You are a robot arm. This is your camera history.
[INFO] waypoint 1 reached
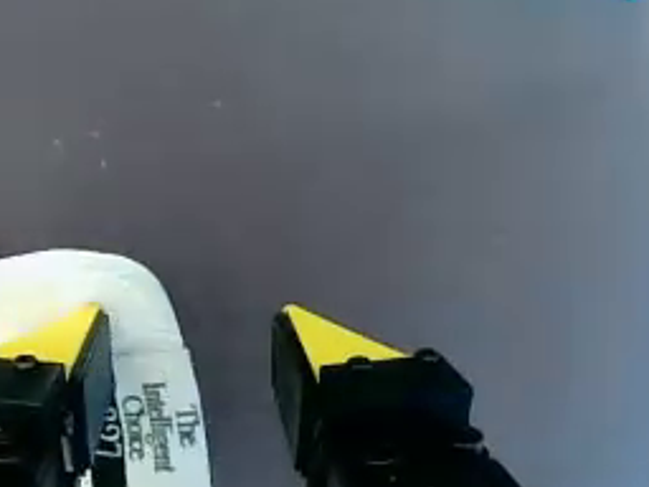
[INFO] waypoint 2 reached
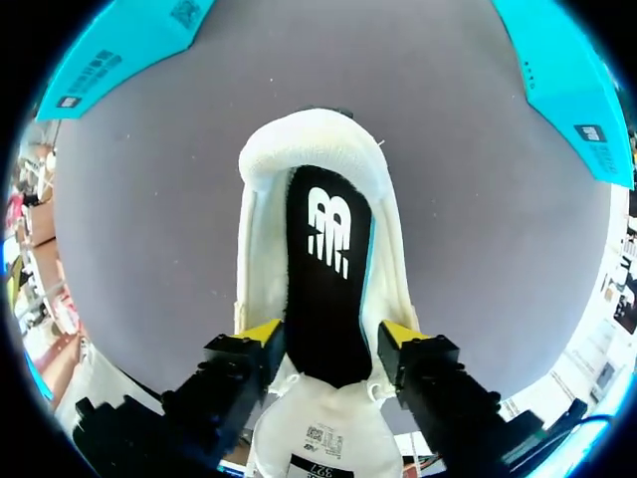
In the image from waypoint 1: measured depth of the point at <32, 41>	178 millimetres
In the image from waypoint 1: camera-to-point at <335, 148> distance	241 millimetres
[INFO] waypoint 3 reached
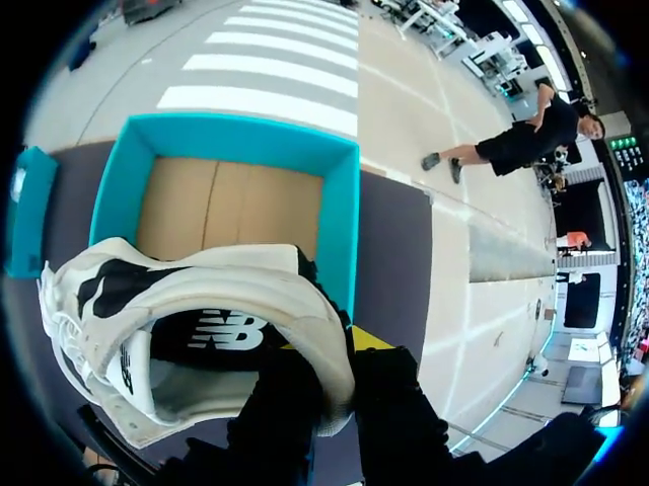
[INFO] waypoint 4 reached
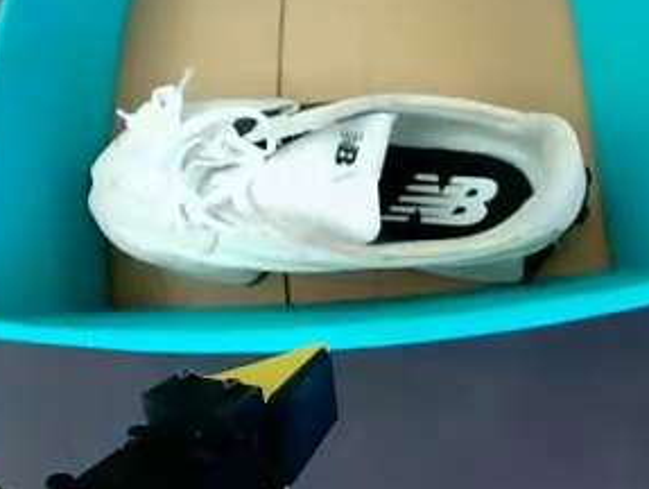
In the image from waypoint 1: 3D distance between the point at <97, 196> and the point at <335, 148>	108 millimetres
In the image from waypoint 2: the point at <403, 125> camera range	149 millimetres
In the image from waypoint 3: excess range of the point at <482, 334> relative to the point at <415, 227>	1463 millimetres
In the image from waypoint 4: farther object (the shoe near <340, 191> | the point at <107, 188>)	The point at <107, 188>
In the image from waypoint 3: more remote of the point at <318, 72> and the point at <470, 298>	The point at <470, 298>
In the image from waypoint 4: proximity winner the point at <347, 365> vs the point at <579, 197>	The point at <579, 197>
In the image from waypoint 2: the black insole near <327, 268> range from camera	143 millimetres
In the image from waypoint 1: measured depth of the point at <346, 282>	235 millimetres
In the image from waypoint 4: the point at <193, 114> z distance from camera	242 millimetres
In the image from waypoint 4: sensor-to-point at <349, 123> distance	202 millimetres
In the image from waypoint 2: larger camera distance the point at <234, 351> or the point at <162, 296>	The point at <162, 296>
